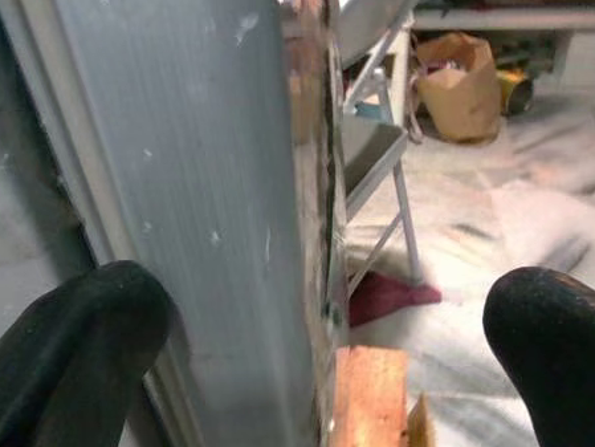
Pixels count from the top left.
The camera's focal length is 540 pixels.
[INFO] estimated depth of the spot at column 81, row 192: 9 cm
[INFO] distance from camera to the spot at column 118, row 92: 8 cm
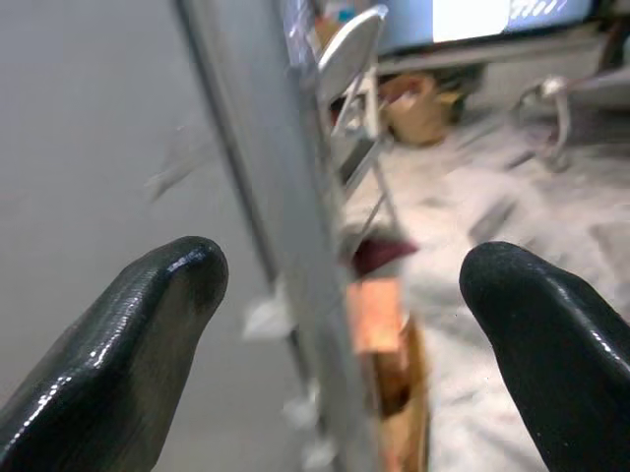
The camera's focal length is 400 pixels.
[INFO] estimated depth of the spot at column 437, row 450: 82 cm
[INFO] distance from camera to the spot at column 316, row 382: 34 cm
